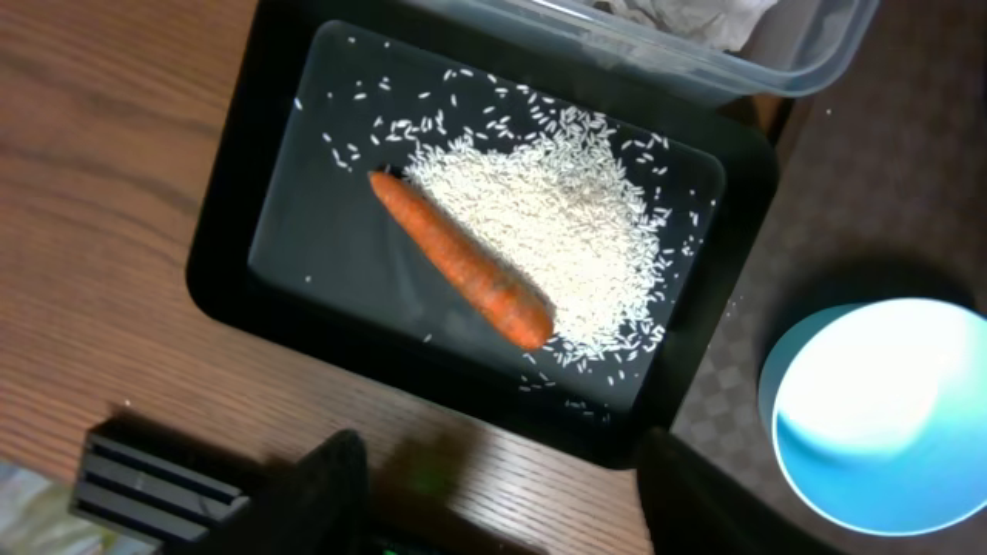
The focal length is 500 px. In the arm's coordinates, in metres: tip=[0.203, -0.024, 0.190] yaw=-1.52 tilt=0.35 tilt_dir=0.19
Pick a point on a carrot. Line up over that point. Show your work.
Carrot: at (498, 295)
Where the gripper would land: (511, 307)
Error right in the picture ≈ -0.007 m
Error up in the picture ≈ 0.006 m
Picture right, in the arm's axes = (cos(yaw), sin(yaw)) = (cos(-1.52), sin(-1.52)) = (0.051, -0.999)
Picture up, in the arm's axes = (-sin(yaw), cos(yaw)) = (0.999, 0.051)
Move = error right × picture right + error up × picture up = -0.007 × (0.051, -0.999) + 0.006 × (0.999, 0.051) = (0.006, 0.007) m
Target = tip + move = (0.203, -0.024) + (0.006, 0.007) = (0.209, -0.017) m
Length of the move = √(0.006² + 0.007²) = 0.009 m
Lined up before moving (within 0.02 m)? 0.009 < 0.02, so yes
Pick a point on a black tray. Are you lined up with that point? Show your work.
Black tray: at (272, 295)
Where the gripper would land: (511, 307)
Error right in the picture ≈ -0.146 m
Error up in the picture ≈ -0.001 m
Picture right, in the arm's axes = (cos(yaw), sin(yaw)) = (cos(-1.52), sin(-1.52)) = (0.051, -0.999)
Picture up, in the arm's axes = (-sin(yaw), cos(yaw)) = (0.999, 0.051)
Move = error right × picture right + error up × picture up = -0.146 × (0.051, -0.999) + (-0.001) × (0.999, 0.051) = (-0.008, 0.146) m
Target = tip + move = (0.203, -0.024) + (-0.008, 0.146) = (0.195, 0.122) m
Length of the move = √((-0.008)² + 0.146²) = 0.146 m
Lined up (within 0.02 m)? 0.146 ≥ 0.02, so no
